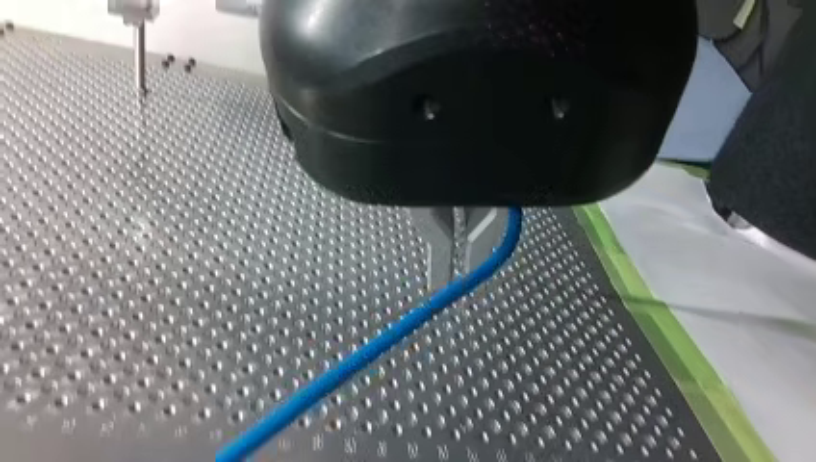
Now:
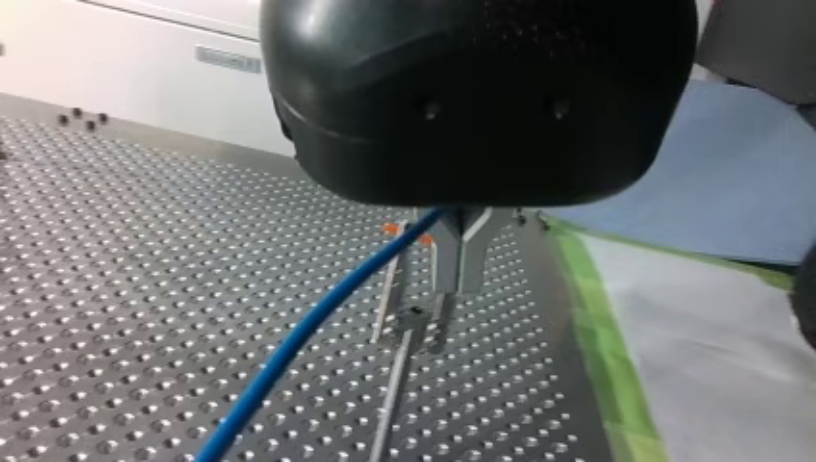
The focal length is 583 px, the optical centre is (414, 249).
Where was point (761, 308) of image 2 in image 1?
[687, 191]
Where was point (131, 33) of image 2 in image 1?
out of view
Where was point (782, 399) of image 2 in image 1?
[701, 240]
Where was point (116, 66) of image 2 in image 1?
hidden
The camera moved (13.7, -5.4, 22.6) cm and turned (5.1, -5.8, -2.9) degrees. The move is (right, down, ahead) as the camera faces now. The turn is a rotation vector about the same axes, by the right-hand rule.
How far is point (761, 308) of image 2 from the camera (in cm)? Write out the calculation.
Same point in image 1: (687, 191)
Lens distortion: small
Corrected for the turn = (687, 191) rotated by (-5.1, 5.8, 2.9) degrees = (763, 257)
Parallax in y = 257 - 308 = -51 px
Pixels from centre = 257 - 249 = 8 px
Depth = (focal length · move down - pixels from centre · move ahead) / parallax = (583 · (-5.4) - 8 · 22.6) / (-51) = (-3148.2 - 180.8) / (-51) = -3329 / (-51) = 65.3 cm
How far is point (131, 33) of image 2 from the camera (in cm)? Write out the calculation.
Same point in image 1: out of view, so can't triangulate
Estimated depth ≈ 105.7 cm
